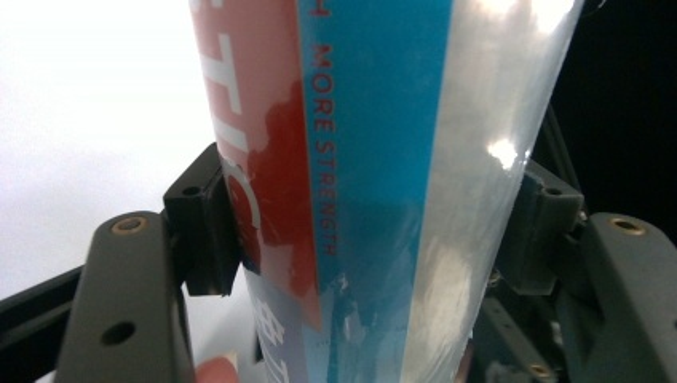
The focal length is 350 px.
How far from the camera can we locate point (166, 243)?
0.228ft

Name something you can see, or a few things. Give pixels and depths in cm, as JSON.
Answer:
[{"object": "roll", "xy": [376, 160], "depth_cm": 5.8}]

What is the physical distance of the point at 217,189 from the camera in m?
0.079

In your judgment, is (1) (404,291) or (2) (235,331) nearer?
(1) (404,291)

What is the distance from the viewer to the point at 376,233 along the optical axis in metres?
0.065

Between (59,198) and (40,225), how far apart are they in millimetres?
18

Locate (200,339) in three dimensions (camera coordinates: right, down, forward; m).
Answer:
(-0.088, 0.093, 0.218)

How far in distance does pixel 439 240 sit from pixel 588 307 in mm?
35

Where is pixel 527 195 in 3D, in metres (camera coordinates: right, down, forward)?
(0.044, 0.001, 0.081)

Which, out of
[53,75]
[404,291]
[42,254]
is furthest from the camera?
[53,75]

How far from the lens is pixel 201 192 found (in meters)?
0.075

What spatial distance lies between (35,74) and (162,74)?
3.70 inches

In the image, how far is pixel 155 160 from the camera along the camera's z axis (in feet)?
0.797

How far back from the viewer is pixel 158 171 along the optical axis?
241 mm

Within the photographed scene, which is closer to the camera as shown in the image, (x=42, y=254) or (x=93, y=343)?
(x=93, y=343)

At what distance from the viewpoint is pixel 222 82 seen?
6.1 centimetres

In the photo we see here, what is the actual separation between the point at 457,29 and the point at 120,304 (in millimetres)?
66

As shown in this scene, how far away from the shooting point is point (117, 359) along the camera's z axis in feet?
0.154
